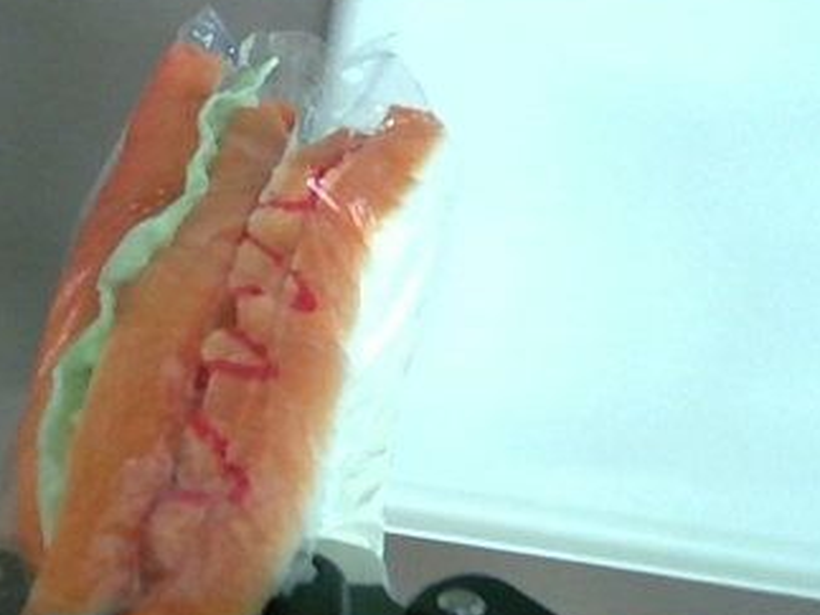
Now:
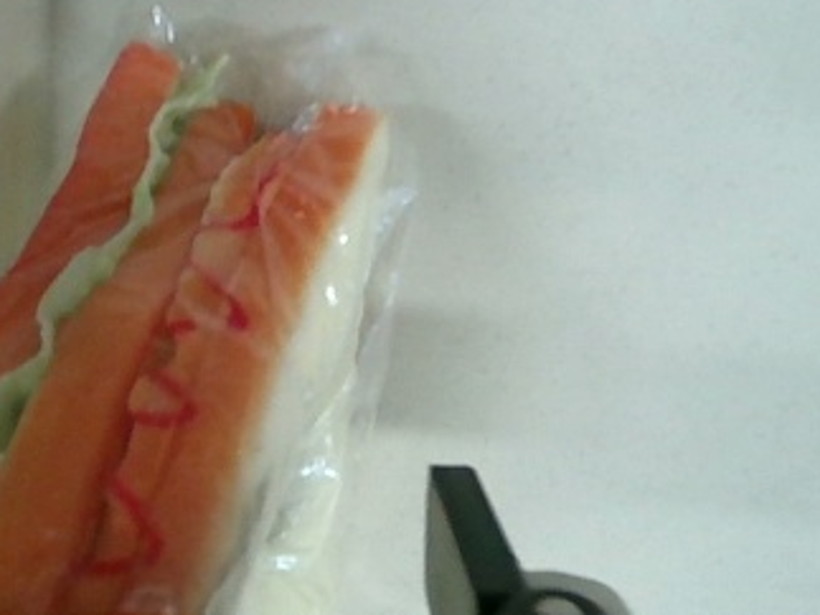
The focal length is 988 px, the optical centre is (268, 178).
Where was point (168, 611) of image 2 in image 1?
moved
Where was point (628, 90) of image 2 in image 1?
[672, 91]
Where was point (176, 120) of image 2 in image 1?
moved
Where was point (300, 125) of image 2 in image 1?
moved
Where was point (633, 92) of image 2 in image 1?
[674, 92]
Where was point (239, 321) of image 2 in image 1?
moved
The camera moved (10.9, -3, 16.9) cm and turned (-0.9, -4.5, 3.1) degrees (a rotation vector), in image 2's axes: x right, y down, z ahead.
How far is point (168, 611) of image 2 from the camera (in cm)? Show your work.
Match in image 1: it moved, so can't triangulate
Estimated depth: about 11.2 cm
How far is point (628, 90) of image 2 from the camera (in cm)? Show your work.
Match in image 1: (672, 91)
Lens distortion: small
With the camera's turn undone = (672, 91) rotated by (0.9, 4.5, -3.1) degrees = (761, 47)
Parallax in x = 761 - 628 = 133 px
Pixels from centre = 761 - 268 = 493 px
Depth = (focal length * move right - pixels from centre * move ahead) / parallax = (988 * 10.9 - 493 * 16.9) / 133 = (10769.2 - 8331.7) / 133 = 2437.5 / 133 = 18.3 cm
